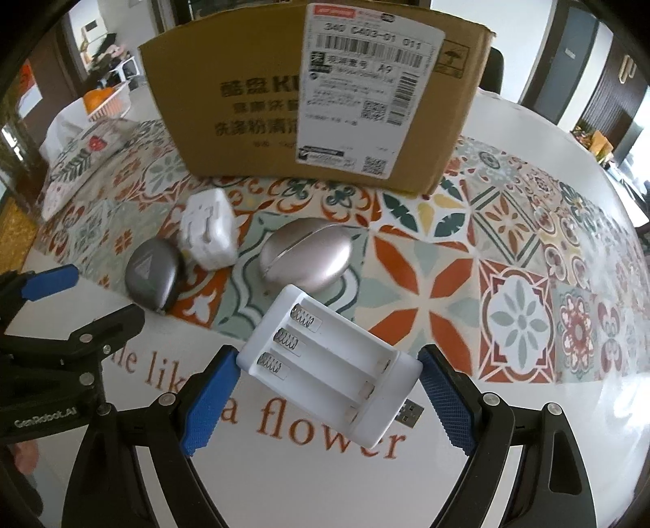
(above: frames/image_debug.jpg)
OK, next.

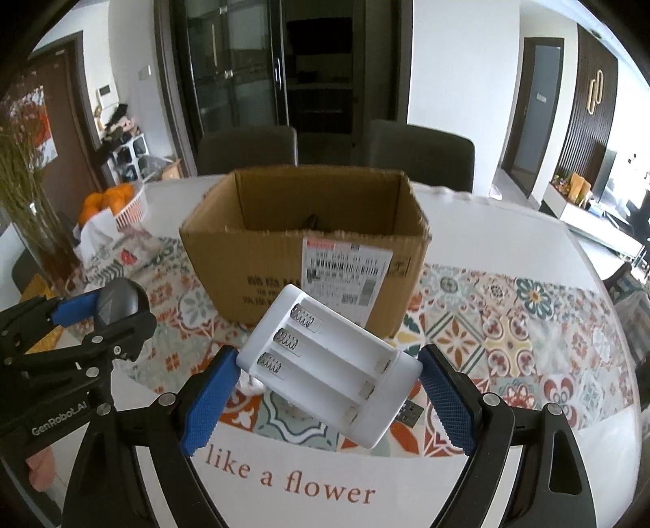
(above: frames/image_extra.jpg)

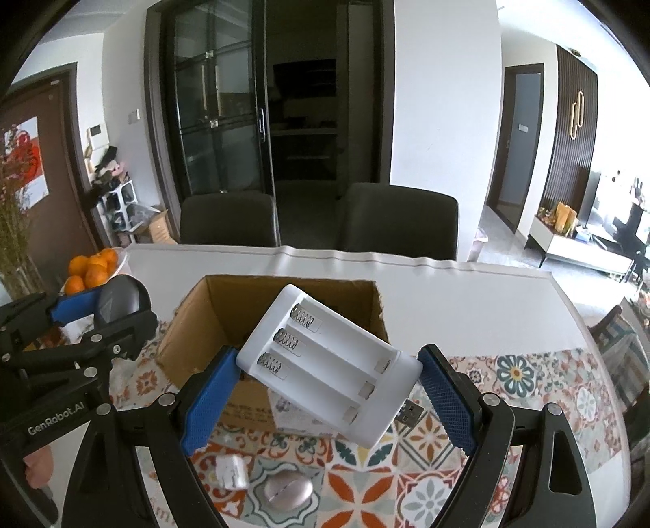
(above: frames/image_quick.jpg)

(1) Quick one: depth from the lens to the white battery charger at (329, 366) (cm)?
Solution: 10.9
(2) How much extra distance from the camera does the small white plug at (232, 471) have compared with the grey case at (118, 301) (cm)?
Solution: 9.4
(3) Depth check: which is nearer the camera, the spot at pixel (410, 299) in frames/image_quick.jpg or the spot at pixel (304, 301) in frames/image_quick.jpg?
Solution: spot at pixel (304, 301) in frames/image_quick.jpg
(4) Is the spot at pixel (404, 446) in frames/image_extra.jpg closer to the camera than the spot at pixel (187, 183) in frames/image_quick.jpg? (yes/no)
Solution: Yes
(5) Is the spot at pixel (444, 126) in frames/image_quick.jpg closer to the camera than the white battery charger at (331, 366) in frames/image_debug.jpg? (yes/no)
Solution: No
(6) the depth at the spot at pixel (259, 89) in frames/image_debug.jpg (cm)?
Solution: 12.5
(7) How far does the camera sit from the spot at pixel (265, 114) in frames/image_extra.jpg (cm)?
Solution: 132.8
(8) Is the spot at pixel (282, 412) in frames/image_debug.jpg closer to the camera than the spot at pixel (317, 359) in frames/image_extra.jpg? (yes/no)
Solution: No
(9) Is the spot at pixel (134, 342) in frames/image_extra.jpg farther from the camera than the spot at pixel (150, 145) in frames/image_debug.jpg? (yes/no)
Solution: No
